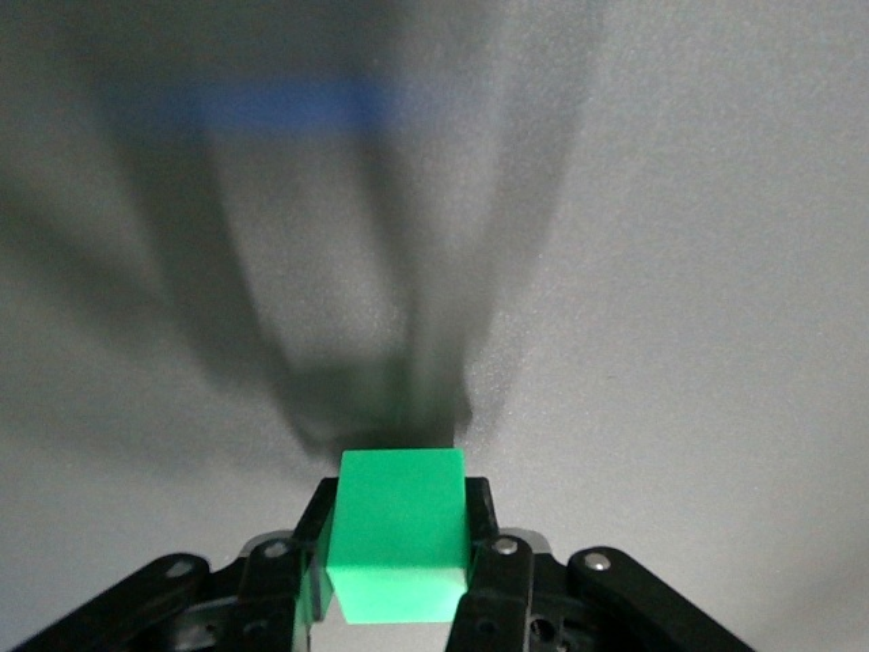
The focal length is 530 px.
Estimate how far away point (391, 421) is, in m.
0.148
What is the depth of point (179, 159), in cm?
9.4
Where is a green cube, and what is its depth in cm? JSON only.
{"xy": [397, 567], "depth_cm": 12.5}
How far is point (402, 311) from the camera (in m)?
0.122
